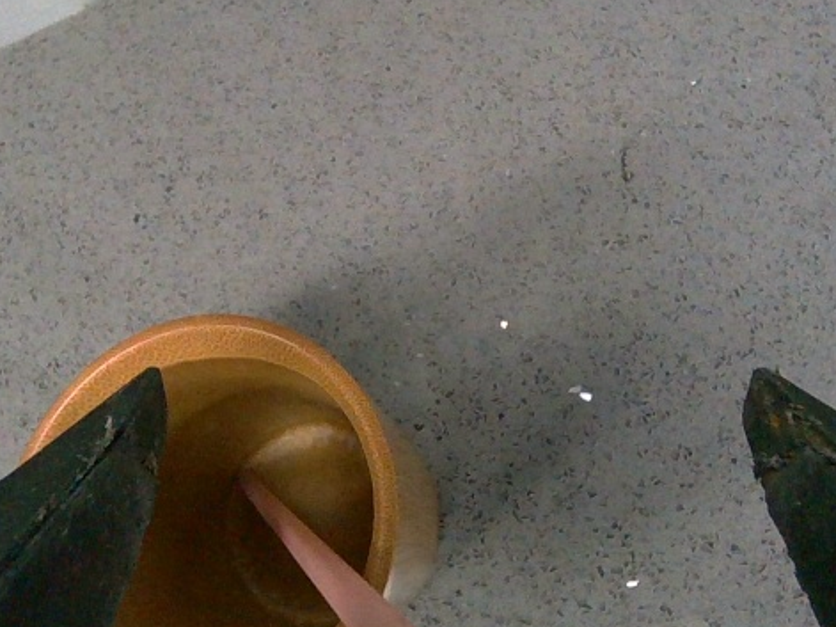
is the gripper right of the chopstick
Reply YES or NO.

YES

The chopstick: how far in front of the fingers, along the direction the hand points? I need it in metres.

0.008 meters

